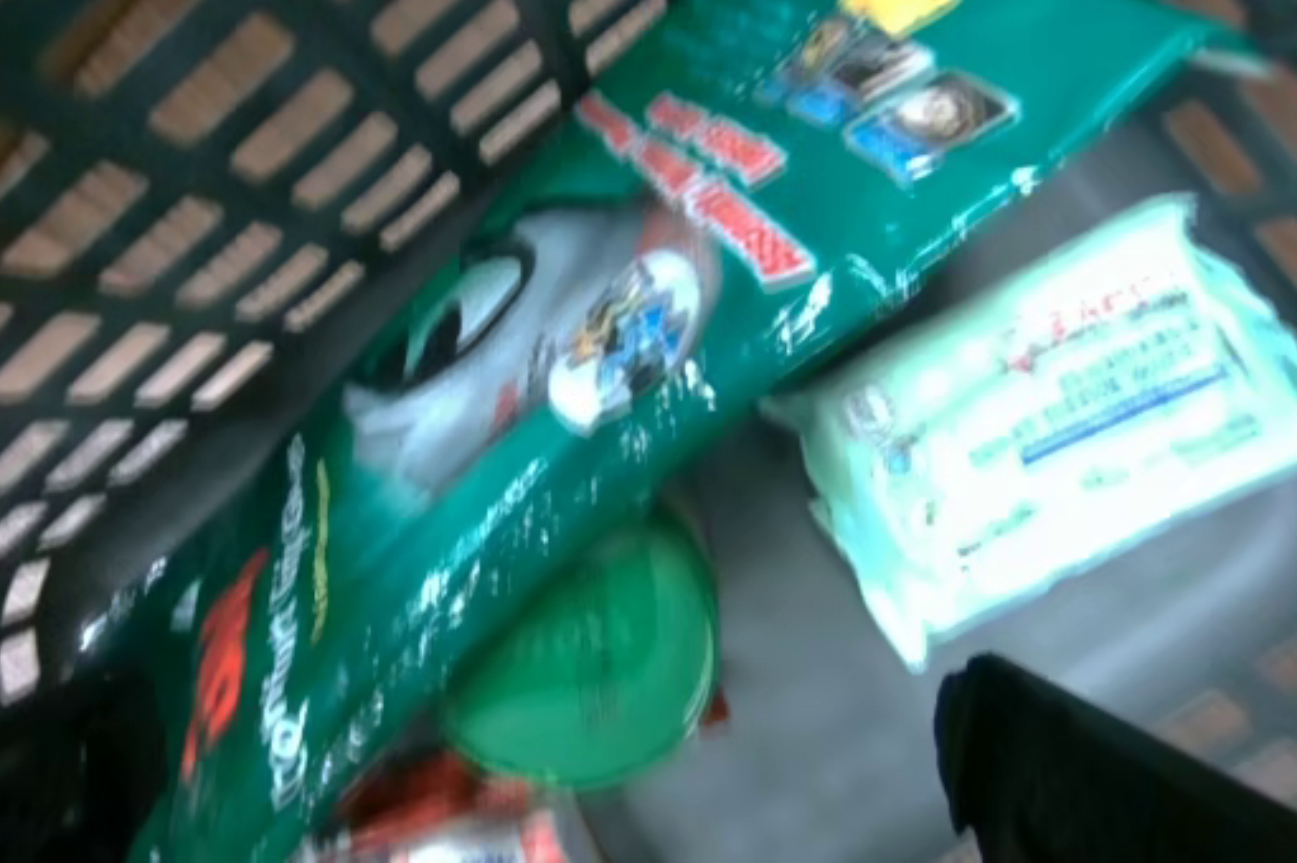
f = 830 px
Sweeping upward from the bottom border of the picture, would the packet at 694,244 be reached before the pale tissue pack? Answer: no
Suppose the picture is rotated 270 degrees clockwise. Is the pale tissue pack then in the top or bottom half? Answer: top
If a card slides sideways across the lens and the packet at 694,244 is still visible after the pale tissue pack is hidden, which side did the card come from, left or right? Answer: right
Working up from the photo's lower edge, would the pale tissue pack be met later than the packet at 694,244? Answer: no
